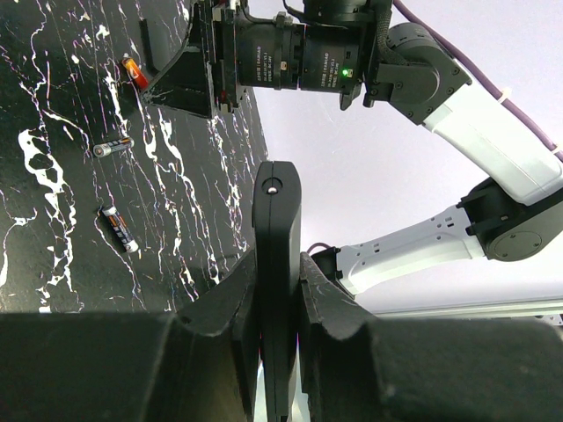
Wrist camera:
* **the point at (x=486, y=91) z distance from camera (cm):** 30.8
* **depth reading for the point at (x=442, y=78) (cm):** 28.9
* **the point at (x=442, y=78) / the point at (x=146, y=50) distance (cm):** 30.0
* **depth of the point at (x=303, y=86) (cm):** 31.3
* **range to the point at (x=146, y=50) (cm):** 36.6
